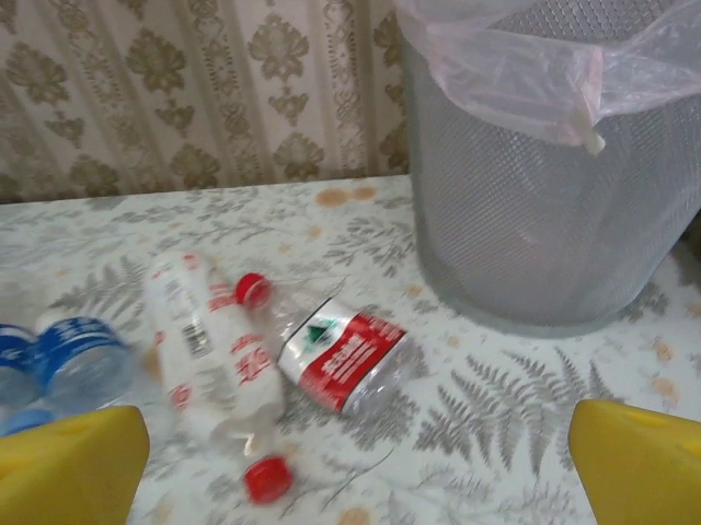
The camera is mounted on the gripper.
The approach-axis offset between the TCP and the loose red cap @ [265, 479] is 11.7 cm.
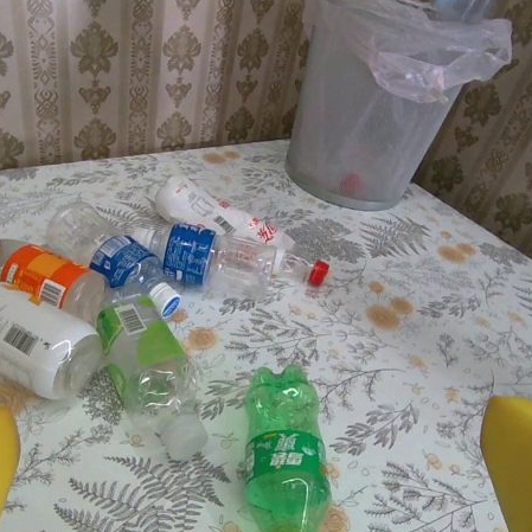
The approach-axis offset between the TCP and the green bottle @ [281, 456] is 15.6 cm.
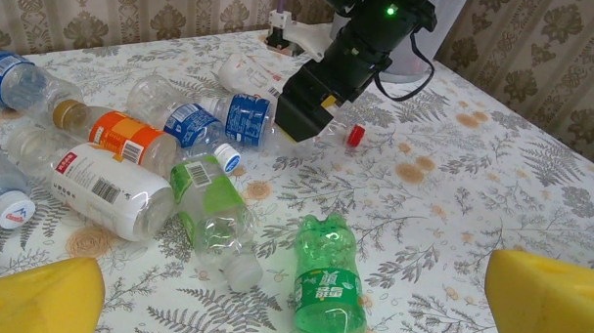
The approach-axis offset between the TCP and the green bottle @ [330, 289] is 15.7 cm.
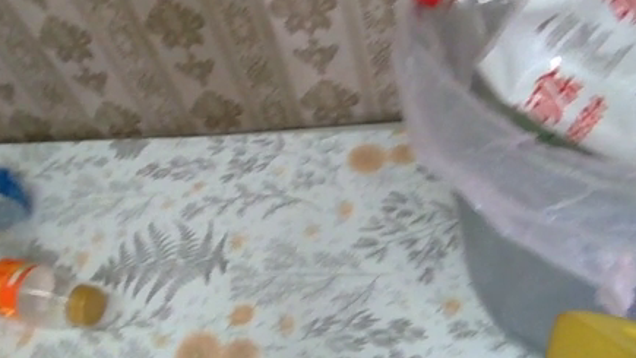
The approach-axis offset between the TCP and the bin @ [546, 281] is 20.2 cm.
